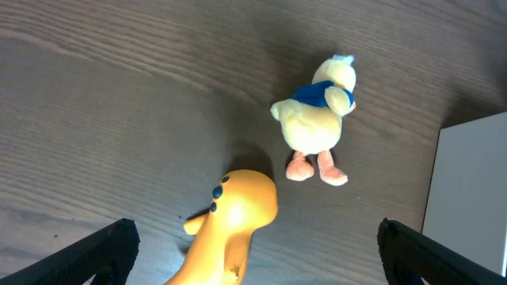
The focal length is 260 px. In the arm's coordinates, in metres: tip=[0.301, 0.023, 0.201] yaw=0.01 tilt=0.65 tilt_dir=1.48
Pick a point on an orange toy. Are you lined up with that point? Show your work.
Orange toy: pixel (243, 209)
Spot straight below the gripper: (241, 208)
Gap right in the picture ≈ 0.002 m
Gap up in the picture ≈ -0.001 m
Picture right, in the arm's axes = (cos(yaw), sin(yaw)) = (cos(0.01), sin(0.01)) = (1.000, 0.010)
Picture up, in the arm's axes = (-sin(yaw), cos(yaw)) = (-0.010, 1.000)
Move = gap right * picture right + gap up * picture up = 0.002 * (1.000, 0.010) + (-0.001) * (-0.010, 1.000) = (0.002, -0.001) m
Goal = tip + move = (0.301, 0.023) + (0.002, -0.001) = (0.303, 0.022) m
Length of the move = sqrt(0.002^2 + (-0.001)^2) = 0.002 m
Lined up (within 0.02 m)? 0.002 < 0.02, so yes
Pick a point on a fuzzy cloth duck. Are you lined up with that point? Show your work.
Fuzzy cloth duck: pixel (310, 113)
Spot straight below the gripper: (241, 208)
Gap right in the picture ≈ 0.068 m
Gap up in the picture ≈ 0.093 m
Picture right, in the arm's axes = (cos(yaw), sin(yaw)) = (cos(0.01), sin(0.01)) = (1.000, 0.010)
Picture up, in the arm's axes = (-sin(yaw), cos(yaw)) = (-0.010, 1.000)
Move = gap right * picture right + gap up * picture up = 0.068 * (1.000, 0.010) + 0.093 * (-0.010, 1.000) = (0.067, 0.094) m
Goal = tip + move = (0.301, 0.023) + (0.067, 0.094) = (0.368, 0.117) m
Length of the move = sqrt(0.067^2 + 0.094^2) = 0.115 m
Lined up (within 0.02 m)? 0.115 >= 0.02, so no
